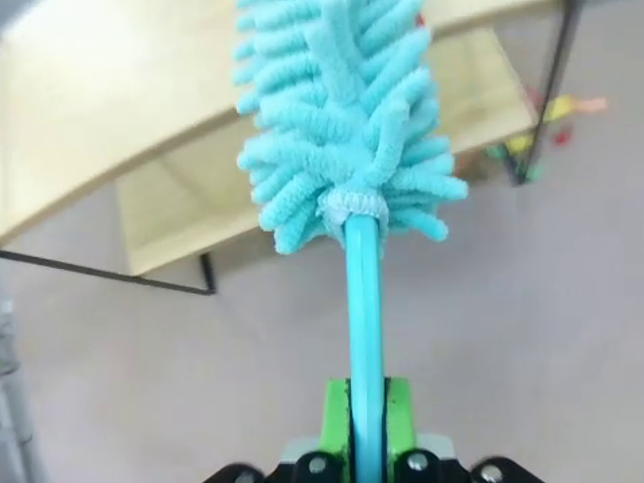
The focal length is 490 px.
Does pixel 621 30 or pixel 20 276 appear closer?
pixel 621 30

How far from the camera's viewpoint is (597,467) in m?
0.439

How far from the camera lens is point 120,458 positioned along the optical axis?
60.6cm

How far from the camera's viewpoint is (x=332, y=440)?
4.47 inches

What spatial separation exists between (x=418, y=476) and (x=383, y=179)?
8.4cm

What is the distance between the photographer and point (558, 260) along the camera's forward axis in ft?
1.624

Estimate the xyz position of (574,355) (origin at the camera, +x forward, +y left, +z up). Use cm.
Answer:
(47.2, -27.7, -12.3)

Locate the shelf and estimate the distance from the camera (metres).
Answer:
[104,93], 0.273 metres

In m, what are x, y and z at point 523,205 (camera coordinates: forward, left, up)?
(0.516, -0.227, 0.043)

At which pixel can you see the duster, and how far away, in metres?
(338, 78), 0.145 metres

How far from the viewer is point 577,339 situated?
1.555 ft

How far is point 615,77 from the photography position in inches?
19.88

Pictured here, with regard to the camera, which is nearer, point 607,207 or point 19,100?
point 19,100

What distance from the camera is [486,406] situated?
49.0cm

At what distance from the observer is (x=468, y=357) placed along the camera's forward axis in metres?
0.506

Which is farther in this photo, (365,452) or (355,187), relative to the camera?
(355,187)

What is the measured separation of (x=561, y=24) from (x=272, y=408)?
1.638ft

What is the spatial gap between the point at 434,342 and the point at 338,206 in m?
0.412

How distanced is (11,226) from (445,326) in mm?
433
